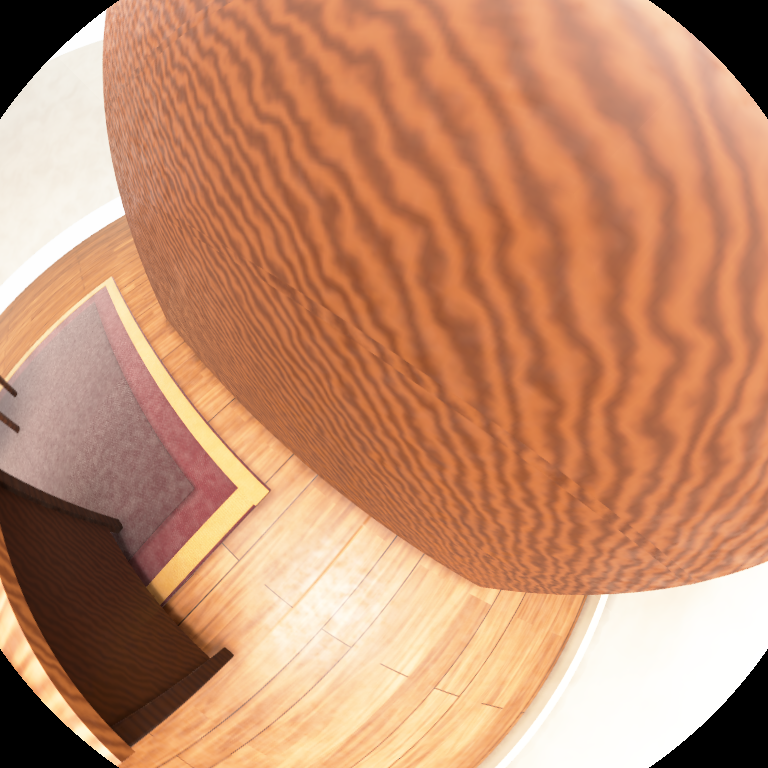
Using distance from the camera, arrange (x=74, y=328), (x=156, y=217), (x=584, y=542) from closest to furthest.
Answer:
(x=584, y=542) → (x=156, y=217) → (x=74, y=328)

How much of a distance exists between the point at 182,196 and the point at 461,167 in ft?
1.71

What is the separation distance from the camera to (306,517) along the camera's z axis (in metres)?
0.94

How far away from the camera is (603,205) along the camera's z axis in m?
0.10

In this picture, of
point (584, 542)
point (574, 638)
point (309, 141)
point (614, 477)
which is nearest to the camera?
point (309, 141)

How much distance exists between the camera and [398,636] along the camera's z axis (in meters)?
0.74

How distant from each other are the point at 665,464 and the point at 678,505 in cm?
8.0

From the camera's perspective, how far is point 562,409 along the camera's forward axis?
0.675 feet

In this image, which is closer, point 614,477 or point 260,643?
point 614,477

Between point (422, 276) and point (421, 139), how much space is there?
0.11 m

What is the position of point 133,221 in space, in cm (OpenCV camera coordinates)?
(-102.8, -66.7, 68.4)

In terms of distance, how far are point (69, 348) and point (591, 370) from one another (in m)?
2.44

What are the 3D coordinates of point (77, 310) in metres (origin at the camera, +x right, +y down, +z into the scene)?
(-2.402, -0.576, 1.194)

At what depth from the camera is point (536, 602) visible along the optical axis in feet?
2.76

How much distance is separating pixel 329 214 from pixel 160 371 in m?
1.41

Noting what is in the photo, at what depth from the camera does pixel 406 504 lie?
618 millimetres

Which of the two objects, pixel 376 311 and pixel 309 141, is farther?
pixel 376 311

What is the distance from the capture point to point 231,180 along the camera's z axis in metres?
0.25

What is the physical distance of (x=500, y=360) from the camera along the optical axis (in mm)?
218

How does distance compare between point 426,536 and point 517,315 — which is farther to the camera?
point 426,536

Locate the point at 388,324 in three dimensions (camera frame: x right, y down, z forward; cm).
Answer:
(0.4, -5.9, 27.3)

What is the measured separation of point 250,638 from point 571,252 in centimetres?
126.1

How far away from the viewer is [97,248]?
1.67m
